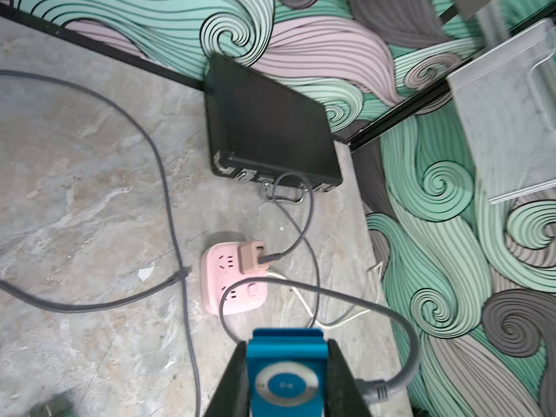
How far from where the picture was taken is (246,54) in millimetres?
465

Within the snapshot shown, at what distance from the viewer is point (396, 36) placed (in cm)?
47.1

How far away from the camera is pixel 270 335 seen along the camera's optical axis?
3.41 inches

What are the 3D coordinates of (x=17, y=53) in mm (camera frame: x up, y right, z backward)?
(182, -326, -315)

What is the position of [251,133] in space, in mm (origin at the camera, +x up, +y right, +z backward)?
(122, -45, -420)

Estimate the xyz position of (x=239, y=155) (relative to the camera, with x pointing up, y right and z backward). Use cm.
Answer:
(7.9, -6.1, -38.9)

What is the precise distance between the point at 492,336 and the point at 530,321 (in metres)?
0.075

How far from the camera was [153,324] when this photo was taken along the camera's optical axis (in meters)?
0.308

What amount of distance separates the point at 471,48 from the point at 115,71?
2.289 feet

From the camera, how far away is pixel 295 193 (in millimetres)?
530

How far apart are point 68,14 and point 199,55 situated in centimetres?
18.1

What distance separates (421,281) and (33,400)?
72.2 cm

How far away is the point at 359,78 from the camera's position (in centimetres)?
56.1

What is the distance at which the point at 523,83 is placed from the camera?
42.4 centimetres

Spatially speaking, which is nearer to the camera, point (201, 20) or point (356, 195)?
point (201, 20)

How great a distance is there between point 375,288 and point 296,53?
1.779 ft

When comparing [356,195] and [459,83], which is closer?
[459,83]

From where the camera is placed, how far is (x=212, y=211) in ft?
1.323

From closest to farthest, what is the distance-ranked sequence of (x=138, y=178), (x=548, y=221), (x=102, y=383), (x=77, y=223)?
(x=102, y=383)
(x=77, y=223)
(x=138, y=178)
(x=548, y=221)

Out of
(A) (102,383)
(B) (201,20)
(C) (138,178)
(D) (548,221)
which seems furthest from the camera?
(D) (548,221)

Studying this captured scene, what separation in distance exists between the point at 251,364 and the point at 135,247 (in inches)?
11.91

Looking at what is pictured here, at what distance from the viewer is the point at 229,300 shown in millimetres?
344

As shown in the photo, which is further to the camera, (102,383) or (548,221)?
(548,221)
